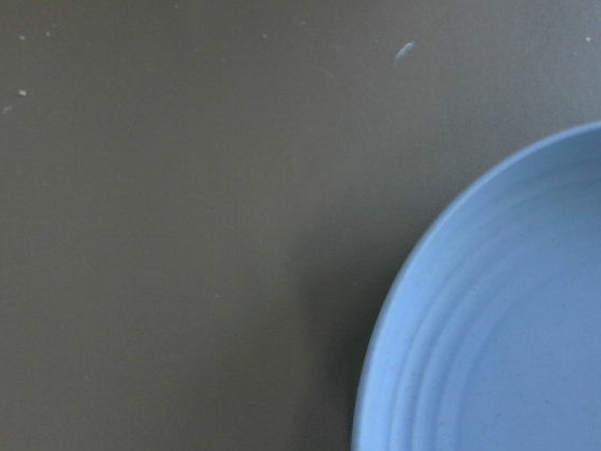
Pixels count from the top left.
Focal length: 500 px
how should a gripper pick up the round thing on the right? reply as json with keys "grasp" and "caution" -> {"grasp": "pinch the raised rim with one finger inside and one outside", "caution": "keep it level and grip gently so it doesn't tip or slip"}
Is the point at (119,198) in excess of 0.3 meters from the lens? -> no
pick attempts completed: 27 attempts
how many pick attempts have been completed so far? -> 27 attempts have been completed.
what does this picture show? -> it's a close view of part of a blue plate or shallow bowl on a dark, slightly marked surface.
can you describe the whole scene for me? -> a blue round dish with a raised rim and ring-like ridges sits on the right, partly cut off by the edge of the photo. the rest is a dark grey-brown surface with a few pale specks and marks near the top. the dish casts a soft shadow to its left.
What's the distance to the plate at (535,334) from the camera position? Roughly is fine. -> approximately 0.18 meters
